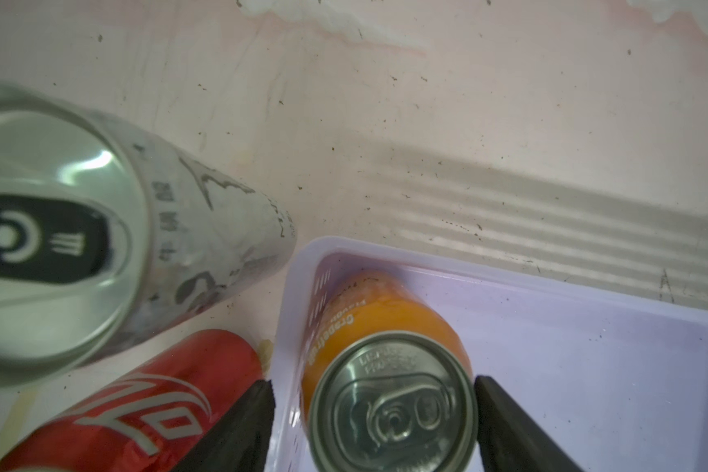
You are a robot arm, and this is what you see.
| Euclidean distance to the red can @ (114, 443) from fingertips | 3.5 in |
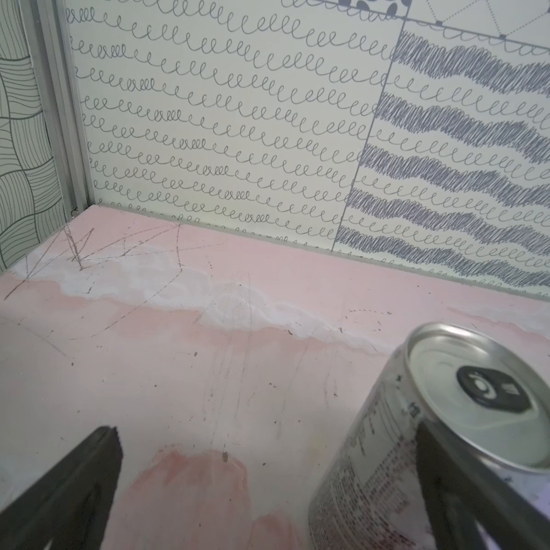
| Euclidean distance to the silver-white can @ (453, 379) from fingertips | 2.7 in |
